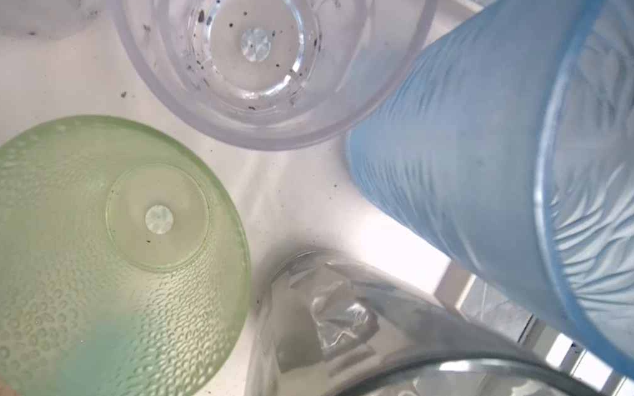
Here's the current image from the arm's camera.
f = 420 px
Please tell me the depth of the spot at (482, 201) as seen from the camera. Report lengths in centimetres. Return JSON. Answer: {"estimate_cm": 8.7}
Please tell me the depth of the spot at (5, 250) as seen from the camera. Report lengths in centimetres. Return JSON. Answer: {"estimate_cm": 9.3}
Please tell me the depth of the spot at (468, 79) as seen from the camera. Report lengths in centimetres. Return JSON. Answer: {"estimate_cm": 9.7}
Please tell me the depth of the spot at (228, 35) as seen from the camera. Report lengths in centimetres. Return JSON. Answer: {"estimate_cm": 19.0}
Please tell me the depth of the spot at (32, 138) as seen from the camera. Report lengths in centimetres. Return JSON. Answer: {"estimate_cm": 9.2}
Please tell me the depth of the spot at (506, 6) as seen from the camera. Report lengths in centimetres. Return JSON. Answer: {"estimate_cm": 9.8}
